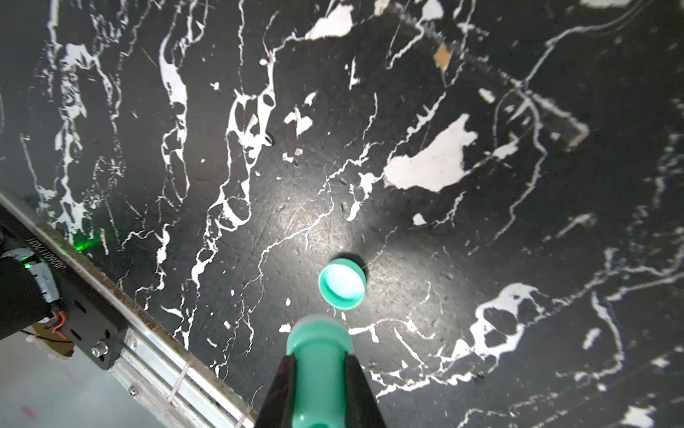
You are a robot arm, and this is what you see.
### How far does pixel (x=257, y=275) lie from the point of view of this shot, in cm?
16.4

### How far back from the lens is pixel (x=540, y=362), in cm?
13.2

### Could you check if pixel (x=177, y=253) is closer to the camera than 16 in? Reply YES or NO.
YES

